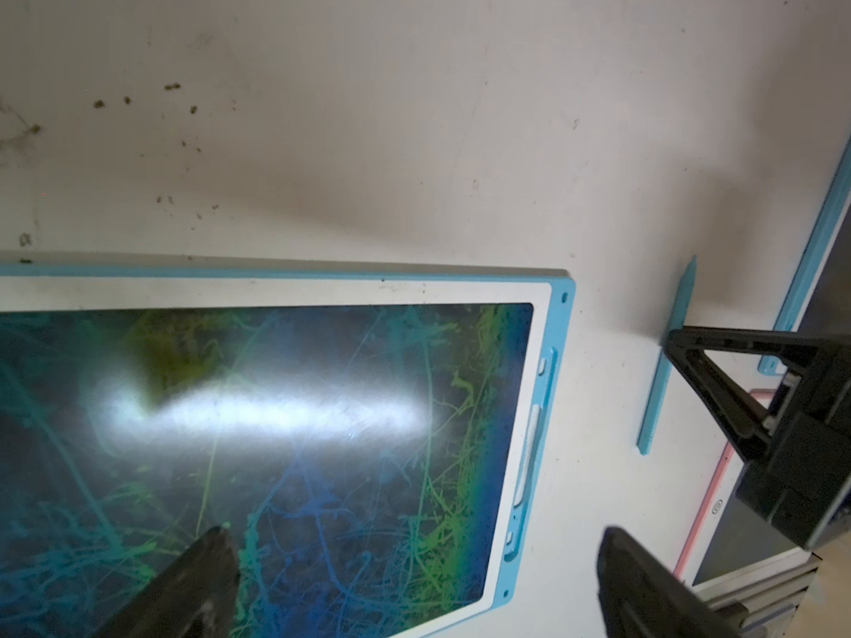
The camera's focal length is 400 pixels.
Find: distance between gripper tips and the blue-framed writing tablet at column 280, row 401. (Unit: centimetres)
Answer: 7.5
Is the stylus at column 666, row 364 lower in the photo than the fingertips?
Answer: no
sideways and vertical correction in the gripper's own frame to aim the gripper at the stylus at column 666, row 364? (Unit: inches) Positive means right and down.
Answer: 6.0, 1.7
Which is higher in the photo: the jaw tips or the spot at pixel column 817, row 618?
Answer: the jaw tips
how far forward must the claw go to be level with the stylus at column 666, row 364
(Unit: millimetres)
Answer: 144
